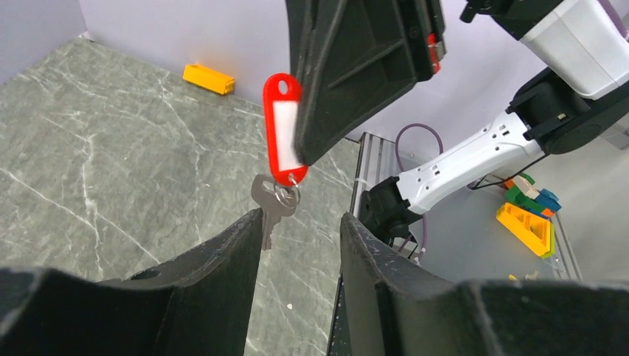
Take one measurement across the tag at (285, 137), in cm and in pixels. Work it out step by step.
Actual size: about 4.8 cm
Opposite edges: (280, 73), (289, 185)
Size in the image = sqrt((289 - 280)^2 + (185 - 73)^2) = 112 px
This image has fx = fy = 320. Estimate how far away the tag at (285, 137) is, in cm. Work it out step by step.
Distance from the camera = focal length * actual size / size in the image = 320 * 4.8 / 112 = 13.7 cm
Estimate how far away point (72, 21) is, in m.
0.703
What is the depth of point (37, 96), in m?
0.600
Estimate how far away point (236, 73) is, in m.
0.760
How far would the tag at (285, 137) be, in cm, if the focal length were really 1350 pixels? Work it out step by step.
Distance from the camera = focal length * actual size / size in the image = 1350 * 4.8 / 112 = 57.9 cm
